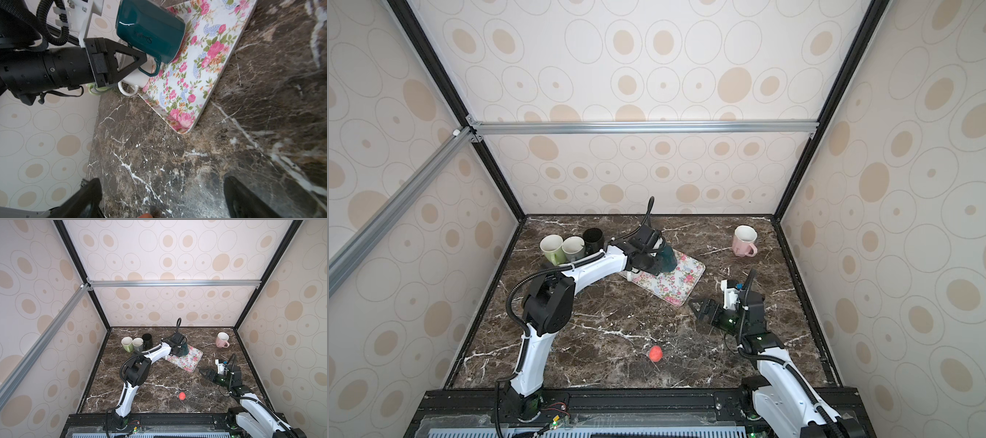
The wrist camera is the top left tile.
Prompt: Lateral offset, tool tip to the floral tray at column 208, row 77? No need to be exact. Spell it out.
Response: three inches right

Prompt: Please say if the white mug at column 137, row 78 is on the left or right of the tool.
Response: left

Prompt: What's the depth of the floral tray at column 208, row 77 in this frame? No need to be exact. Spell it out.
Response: eight inches

